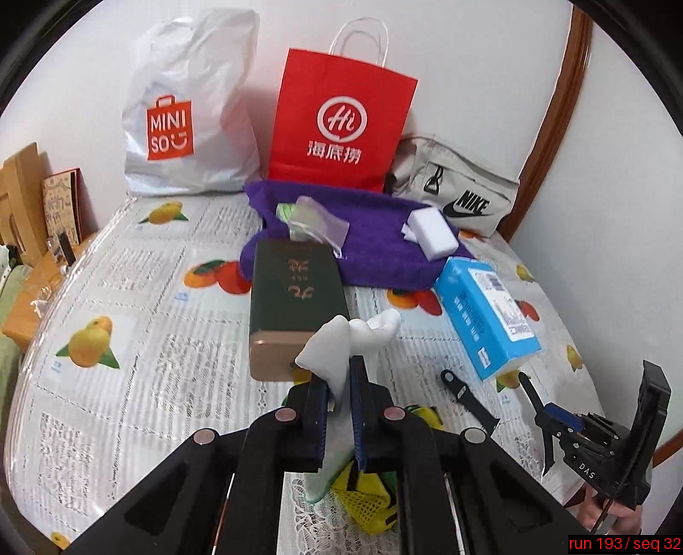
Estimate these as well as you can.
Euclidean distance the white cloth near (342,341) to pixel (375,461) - 0.059 m
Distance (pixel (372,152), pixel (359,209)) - 0.111 m
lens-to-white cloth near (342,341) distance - 0.115 m
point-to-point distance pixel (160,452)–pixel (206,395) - 0.066 m
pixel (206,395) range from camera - 0.186 m
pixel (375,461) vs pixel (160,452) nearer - pixel (375,461)
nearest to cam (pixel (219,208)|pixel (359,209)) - pixel (219,208)
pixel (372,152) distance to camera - 0.424 m
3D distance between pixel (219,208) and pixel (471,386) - 0.432 m
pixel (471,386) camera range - 0.257 m
